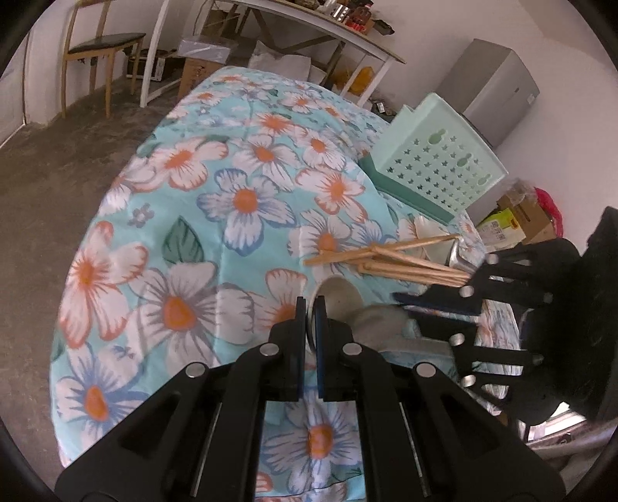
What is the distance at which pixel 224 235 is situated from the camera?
135 mm

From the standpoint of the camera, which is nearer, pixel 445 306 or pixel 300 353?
pixel 300 353

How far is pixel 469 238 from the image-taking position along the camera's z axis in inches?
14.04

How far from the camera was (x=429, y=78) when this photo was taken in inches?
67.41

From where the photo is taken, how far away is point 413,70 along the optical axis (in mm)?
1675

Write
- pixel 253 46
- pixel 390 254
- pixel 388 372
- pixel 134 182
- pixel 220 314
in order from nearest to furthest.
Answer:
pixel 388 372 < pixel 220 314 < pixel 134 182 < pixel 390 254 < pixel 253 46

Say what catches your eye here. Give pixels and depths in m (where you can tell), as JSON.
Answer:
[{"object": "chair", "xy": [101, 50]}, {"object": "white ceramic spoon", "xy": [340, 299], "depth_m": 0.139}, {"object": "mint green perforated basket", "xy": [436, 162], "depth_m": 0.254}, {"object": "white dish", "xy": [429, 231], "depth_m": 0.250}]

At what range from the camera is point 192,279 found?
11.3 cm

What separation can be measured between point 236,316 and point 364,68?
219.0 cm

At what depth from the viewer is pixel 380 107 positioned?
1775 mm

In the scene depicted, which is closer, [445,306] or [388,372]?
[388,372]

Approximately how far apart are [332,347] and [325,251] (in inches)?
3.60

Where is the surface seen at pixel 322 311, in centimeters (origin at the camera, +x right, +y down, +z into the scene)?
(0.6, 3.0, 10.7)

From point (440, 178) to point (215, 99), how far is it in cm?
30.9

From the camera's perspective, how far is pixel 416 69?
1664 mm

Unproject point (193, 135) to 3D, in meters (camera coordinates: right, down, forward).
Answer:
(-0.103, -0.098, 0.176)

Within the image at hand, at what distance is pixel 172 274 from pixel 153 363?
0.048 metres

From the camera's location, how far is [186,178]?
14.1cm
